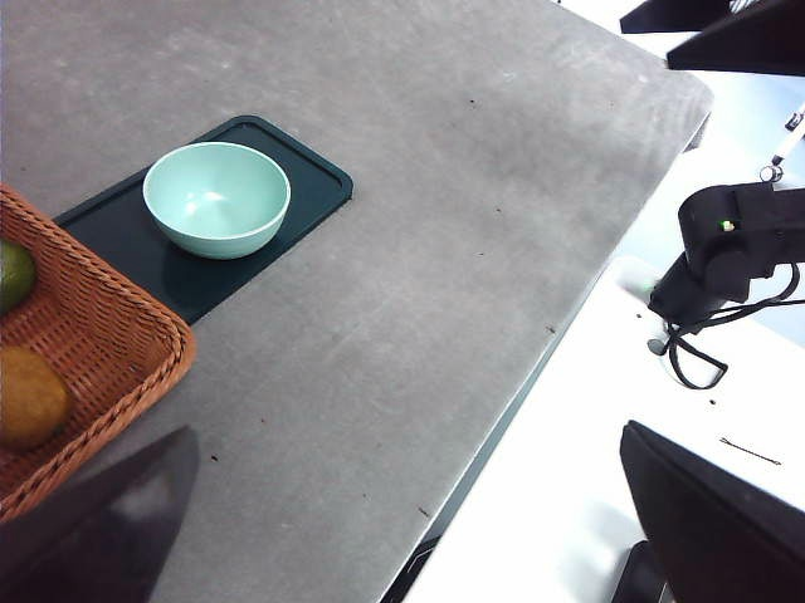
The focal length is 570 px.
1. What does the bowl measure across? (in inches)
4.7in
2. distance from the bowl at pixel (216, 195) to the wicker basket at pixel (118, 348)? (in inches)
7.4in
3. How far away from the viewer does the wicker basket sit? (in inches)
17.3in
